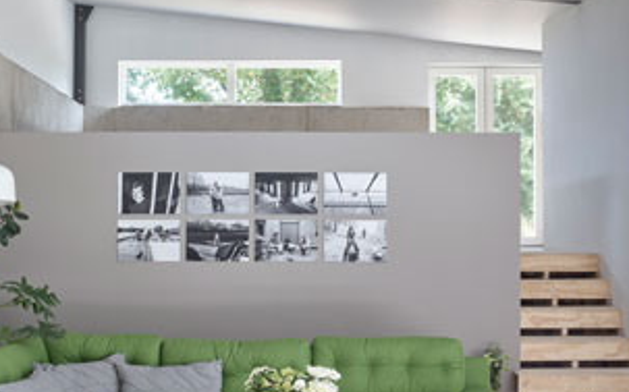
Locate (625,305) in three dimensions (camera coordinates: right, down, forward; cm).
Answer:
(255, 93, 807)

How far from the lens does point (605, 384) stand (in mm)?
7475

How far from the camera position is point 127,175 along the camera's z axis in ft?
23.8

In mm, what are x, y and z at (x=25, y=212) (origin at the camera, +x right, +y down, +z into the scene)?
(-2287, 122, 7165)

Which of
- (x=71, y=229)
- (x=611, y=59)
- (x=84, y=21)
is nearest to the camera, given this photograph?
(x=71, y=229)

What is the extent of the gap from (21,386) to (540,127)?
8234 mm

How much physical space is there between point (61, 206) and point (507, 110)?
6.37m

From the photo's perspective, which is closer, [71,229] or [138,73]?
[71,229]

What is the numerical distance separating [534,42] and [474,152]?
13.0 ft

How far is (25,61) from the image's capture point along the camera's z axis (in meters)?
9.28

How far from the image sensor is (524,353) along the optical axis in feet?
25.4

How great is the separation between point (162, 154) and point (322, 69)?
4.62m

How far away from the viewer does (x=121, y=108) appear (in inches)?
429

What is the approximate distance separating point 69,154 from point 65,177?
0.18m

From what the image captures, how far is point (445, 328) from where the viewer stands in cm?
740

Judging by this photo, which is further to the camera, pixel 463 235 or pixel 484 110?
pixel 484 110

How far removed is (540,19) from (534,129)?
2.00 meters

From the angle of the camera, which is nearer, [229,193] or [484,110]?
[229,193]

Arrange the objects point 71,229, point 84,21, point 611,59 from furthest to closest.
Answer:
point 84,21, point 611,59, point 71,229

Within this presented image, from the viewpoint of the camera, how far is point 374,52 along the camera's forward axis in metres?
11.5

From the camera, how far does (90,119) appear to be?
11030mm

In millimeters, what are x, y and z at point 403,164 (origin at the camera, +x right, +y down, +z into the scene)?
(679, -234, 7449)

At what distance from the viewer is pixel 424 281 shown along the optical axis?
7.41m
